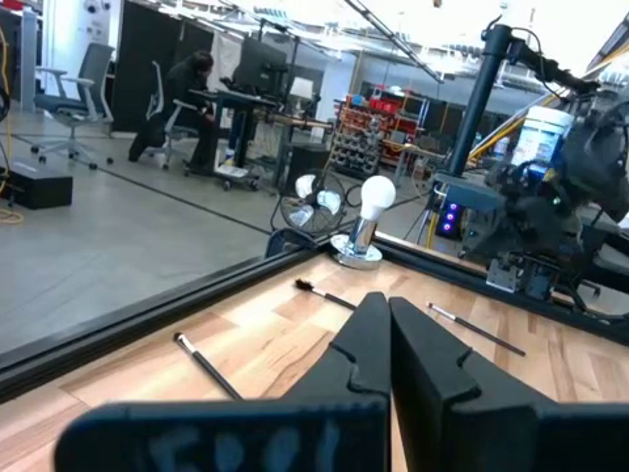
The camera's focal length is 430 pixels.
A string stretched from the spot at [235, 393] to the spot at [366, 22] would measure 380 centimetres.
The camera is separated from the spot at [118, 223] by 217 centimetres.
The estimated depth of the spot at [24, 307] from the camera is 148 centimetres.
